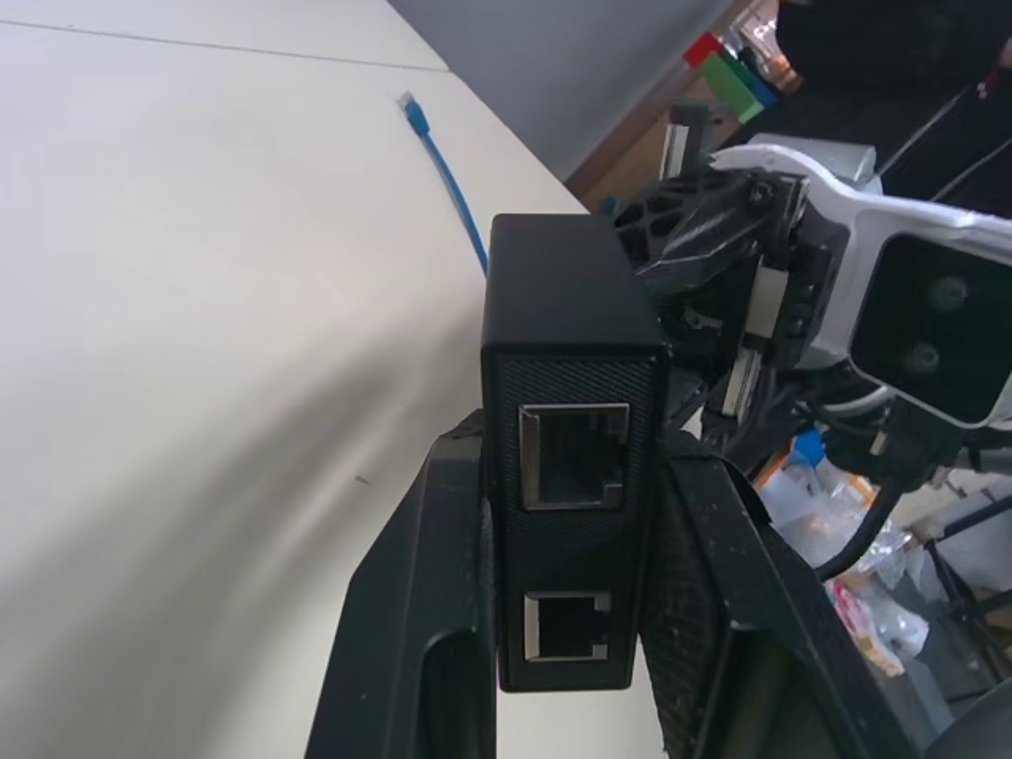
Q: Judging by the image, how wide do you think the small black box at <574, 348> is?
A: About 2.0 cm.
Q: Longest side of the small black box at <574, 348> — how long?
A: About 7.2 cm.
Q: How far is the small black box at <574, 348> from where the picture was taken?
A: About 6.9 cm.
